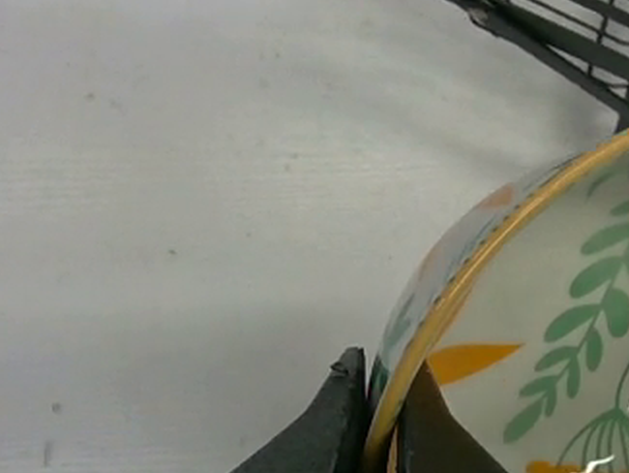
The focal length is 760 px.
Can you see whether the table at 24,198 or the spot at pixel 560,241 is farther from the camera?
[1] the table at 24,198 [2] the spot at pixel 560,241
1
Distance from the table at 24,198 to the spot at pixel 362,30?
[1] 0.092 m [2] 0.192 m [3] 0.044 m
2
Can you measure the spot at pixel 328,84 to the spot at pixel 12,371?
[1] 0.213 m [2] 0.380 m [3] 0.679 m
1
I'd like the distance from the camera to the spot at pixel 610,363.
[1] 0.339 m [2] 1.151 m [3] 0.624 m [4] 0.184 m
4
Which is farther out, the spot at pixel 612,361 or the spot at pixel 362,30?
[1] the spot at pixel 612,361 [2] the spot at pixel 362,30
2
Give me the range from the camera to the spot at pixel 328,84.
[1] 0.226 m [2] 0.068 m [3] 0.124 m [4] 0.410 m
4
In three-dimensional space, how far apart are the spot at pixel 252,367 and the spot at pixel 610,363?
[1] 0.241 m [2] 0.398 m
1
